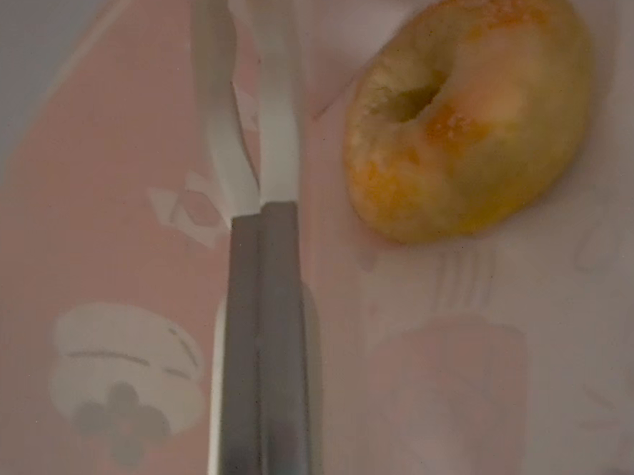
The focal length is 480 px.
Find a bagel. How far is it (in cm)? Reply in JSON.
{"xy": [470, 108], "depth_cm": 16.4}
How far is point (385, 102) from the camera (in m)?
0.197
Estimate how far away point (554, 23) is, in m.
0.158
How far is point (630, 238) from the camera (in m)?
0.159
